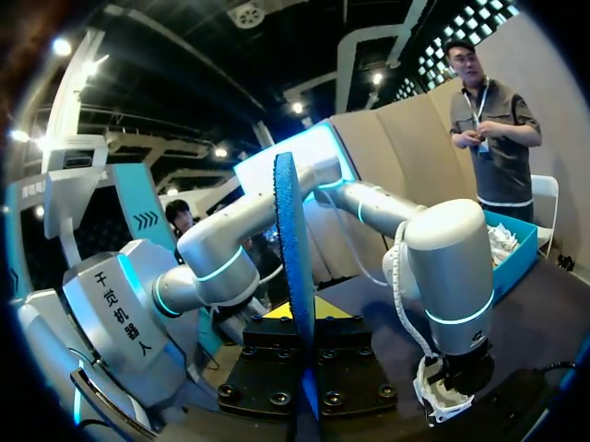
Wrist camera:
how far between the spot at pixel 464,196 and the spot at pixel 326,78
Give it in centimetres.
427.2cm.
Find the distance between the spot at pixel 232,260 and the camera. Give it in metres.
0.356m.
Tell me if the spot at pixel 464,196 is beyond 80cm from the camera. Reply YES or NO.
YES.
